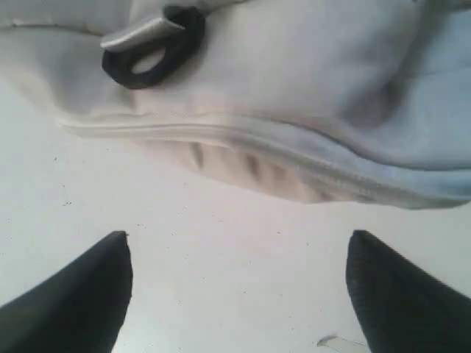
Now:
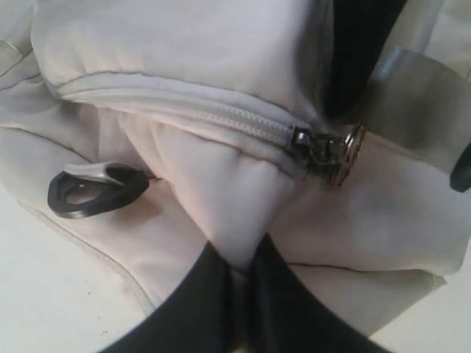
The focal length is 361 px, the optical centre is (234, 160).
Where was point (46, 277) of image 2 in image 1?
[12, 133]
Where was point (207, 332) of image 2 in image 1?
on the gripper
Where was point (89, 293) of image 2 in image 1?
[56, 158]
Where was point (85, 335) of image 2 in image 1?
[47, 202]
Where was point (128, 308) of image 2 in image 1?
[96, 182]
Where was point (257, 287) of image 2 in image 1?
on the gripper
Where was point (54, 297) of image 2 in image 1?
[18, 156]
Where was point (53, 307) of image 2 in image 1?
[17, 167]
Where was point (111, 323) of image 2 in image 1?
[77, 194]
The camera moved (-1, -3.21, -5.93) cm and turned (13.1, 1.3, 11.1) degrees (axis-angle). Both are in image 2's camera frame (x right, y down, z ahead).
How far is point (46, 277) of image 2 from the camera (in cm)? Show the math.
Same point in image 1: (12, 133)
Lens distortion: small
Without the rotation = (12, 133) rotated by (-13.1, -1.3, -11.1) degrees = (2, 262)
Disparity in x = 2 - 46 = -44 px
Pixels from centre = 2 - 234 = -232 px
Depth = (focal length · move right - pixels from centre · move ahead) / disparity = (361 · (-1) - (-232) · (-5.93)) / (-44) = (-361 - 1375.76) / (-44) = -1736.76 / (-44) = 39.5 cm
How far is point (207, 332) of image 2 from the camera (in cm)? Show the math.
Same point in image 1: it moves with the camera, so can't triangulate
Depth by eye ≈ 6.6 cm
